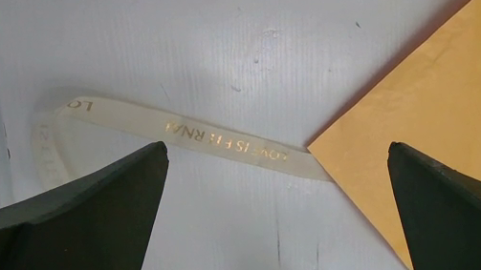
Only counting the approach direction, the cream ribbon at (x=139, y=120) is forward of the fingertip plane by 9.5 cm.
To reach the cream ribbon at (x=139, y=120), the hand has to go left.
